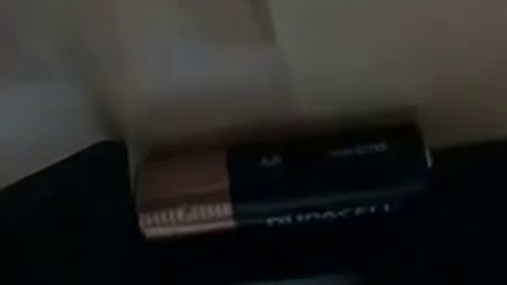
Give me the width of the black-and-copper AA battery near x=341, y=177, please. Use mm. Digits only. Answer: 13
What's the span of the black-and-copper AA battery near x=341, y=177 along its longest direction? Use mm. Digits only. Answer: 47
